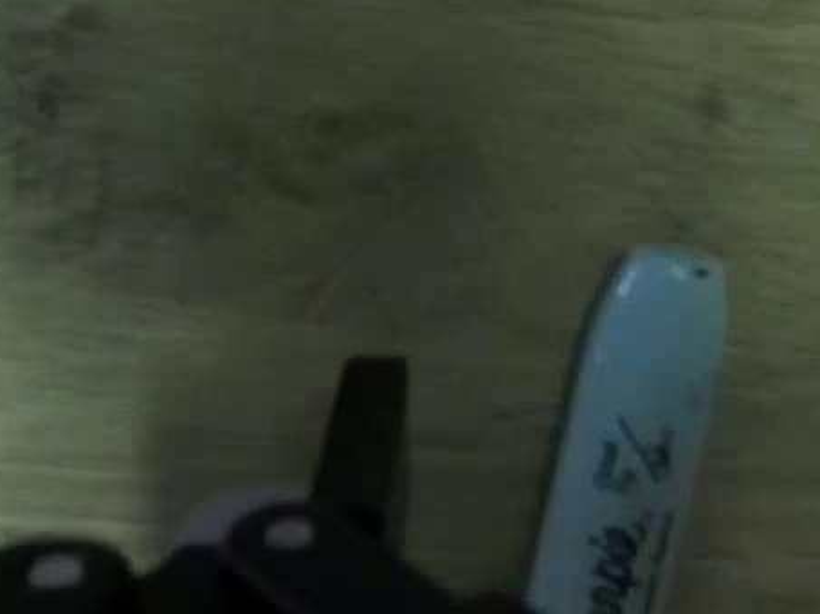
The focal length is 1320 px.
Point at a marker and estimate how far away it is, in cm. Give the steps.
Position in the image: (637, 456)
Opposite edges: (558, 437), (698, 470)
Size in pixels = √((698 - 558)² + (470 - 437)²) = 144 px
Actual size ≈ 2.2 cm
Depth = focal length · actual size / size in pixels = 1320 · 2.2 / 144 = 20.2 cm
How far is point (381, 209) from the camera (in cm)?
18.4
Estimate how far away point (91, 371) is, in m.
0.184
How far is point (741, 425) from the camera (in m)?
0.206
